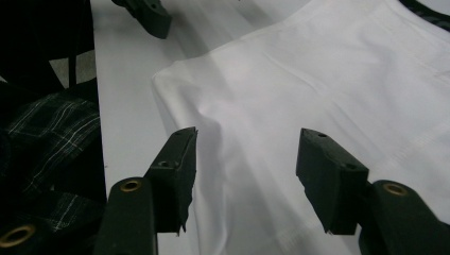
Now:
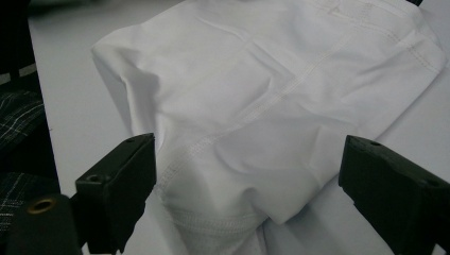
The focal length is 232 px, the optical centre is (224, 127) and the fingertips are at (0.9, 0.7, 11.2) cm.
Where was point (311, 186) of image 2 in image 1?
out of view
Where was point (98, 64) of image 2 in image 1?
[157, 96]
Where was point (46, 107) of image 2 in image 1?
[103, 138]
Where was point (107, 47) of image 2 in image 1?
[169, 81]
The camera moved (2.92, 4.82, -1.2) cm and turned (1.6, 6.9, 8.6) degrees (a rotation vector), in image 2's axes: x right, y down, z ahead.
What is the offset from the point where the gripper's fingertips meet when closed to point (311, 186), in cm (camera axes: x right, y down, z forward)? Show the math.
Same point in image 1: out of view, so can't triangulate
Depth: about 11.8 cm
Right of the camera = (x - centre x) * depth / focal length = (311 - 224) * 11.8 / 232 = 4.4 cm
Down from the camera = (y - centre y) * depth / focal length = (186 - 127) * 11.8 / 232 = 3.0 cm
From the fingertips = (right, down, depth) - fingertips = (4.4, 3.0, 11.8) - (0.9, 0.7, 11.2) = (3.5, 2.3, 0.6) cm
Between the fingers? no
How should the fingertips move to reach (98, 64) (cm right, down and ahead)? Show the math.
Same point in image 1: (157, 96)
Lens distortion: small
Without the rotation = (157, 96) rotated by (-1.6, -6.9, -8.6) degrees = (122, 114)
Parallax in y = 114 - 64 = 50 px
Pixels from centre = 114 - 127 = -13 px
Depth = (focal length * move down - pixels from centre * move ahead) / parallax = (232 * 4.82 - (-13) * (-1.2)) / 50 = (1118.24 - 15.6) / 50 = 1102.64 / 50 = 22.1 cm
Right of the camera: about -12.2 cm
Down from the camera: about -6.0 cm
From the fingertips = (right, down, depth) - fingertips = (-12.2, -6.0, 22.1) - (0.9, 0.7, 11.2) = (-13.1, -6.7, 10.9) cm
Between the fingers? no
